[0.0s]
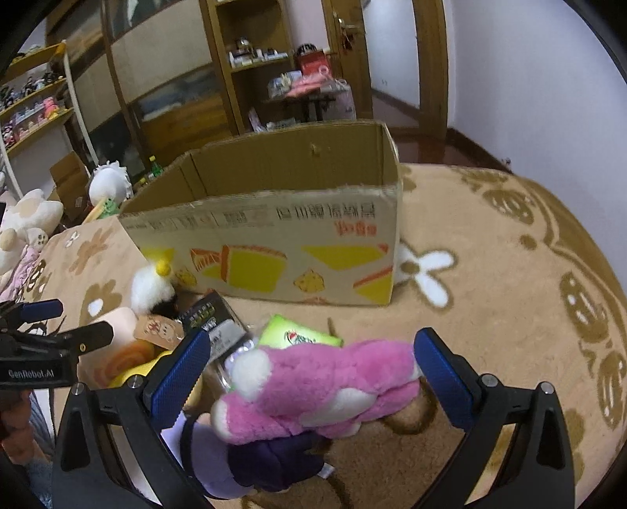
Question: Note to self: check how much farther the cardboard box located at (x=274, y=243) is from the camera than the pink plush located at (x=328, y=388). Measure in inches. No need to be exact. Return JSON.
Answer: {"result_in": 3}

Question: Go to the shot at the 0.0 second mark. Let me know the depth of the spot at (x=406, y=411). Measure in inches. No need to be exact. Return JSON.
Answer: {"result_in": 5}

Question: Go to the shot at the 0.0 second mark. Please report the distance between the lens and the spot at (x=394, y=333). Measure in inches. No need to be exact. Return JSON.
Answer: {"result_in": 7}

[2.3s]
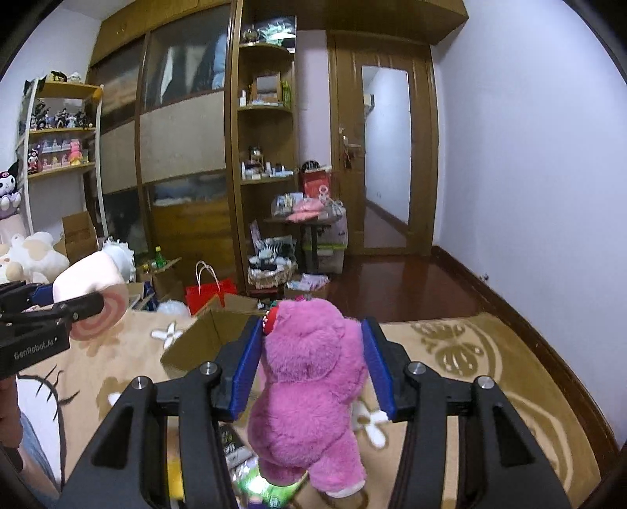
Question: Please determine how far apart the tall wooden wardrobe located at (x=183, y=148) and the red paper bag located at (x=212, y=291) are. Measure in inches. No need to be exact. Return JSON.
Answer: {"result_in": 34}

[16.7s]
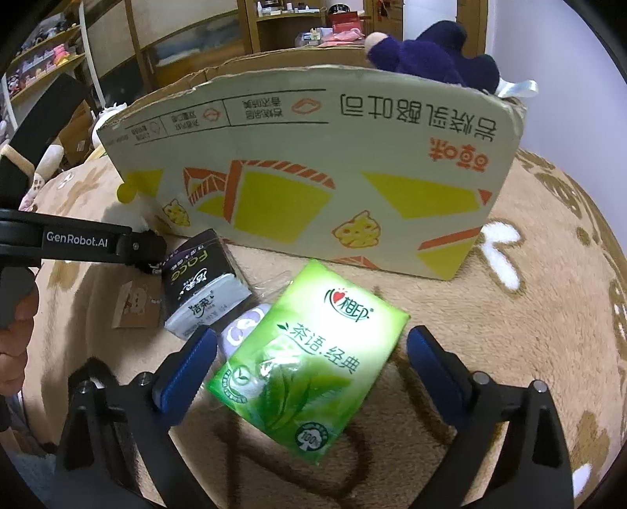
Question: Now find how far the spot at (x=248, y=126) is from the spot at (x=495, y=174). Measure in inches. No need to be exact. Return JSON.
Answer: {"result_in": 4}

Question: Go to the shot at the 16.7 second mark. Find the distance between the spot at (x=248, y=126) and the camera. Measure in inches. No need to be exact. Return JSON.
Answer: {"result_in": 3}

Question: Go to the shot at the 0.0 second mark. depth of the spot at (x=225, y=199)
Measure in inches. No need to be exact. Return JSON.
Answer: {"result_in": 5}

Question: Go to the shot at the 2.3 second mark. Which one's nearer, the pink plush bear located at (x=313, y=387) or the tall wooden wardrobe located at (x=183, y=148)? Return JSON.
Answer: {"result": "pink plush bear"}

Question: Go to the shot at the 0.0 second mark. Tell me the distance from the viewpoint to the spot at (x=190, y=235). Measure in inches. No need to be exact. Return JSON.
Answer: {"result_in": 6}

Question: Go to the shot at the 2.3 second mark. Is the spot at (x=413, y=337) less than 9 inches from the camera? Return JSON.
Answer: {"result": false}

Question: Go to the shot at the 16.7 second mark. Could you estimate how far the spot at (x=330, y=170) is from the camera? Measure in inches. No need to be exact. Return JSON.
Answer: {"result_in": 4}

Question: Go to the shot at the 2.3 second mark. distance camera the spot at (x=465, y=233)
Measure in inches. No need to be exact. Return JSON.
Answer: {"result_in": 60}

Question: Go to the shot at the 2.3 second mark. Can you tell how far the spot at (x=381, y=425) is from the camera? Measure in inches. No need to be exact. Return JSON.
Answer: {"result_in": 10}

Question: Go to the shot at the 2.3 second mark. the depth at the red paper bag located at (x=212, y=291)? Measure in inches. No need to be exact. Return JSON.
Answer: {"result_in": 38}

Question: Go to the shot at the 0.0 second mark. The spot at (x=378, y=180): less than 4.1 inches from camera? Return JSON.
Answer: {"result": false}

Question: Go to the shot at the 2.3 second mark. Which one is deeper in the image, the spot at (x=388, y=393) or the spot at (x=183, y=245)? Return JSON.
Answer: {"result": "spot at (x=183, y=245)"}

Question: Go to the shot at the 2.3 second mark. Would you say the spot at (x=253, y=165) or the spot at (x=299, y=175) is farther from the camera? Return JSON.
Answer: {"result": "spot at (x=299, y=175)"}

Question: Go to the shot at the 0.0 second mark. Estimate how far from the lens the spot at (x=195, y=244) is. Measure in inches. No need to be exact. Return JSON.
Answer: {"result_in": 7}

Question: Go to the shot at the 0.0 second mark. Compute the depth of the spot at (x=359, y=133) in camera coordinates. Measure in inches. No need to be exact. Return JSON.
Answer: {"result_in": 9}

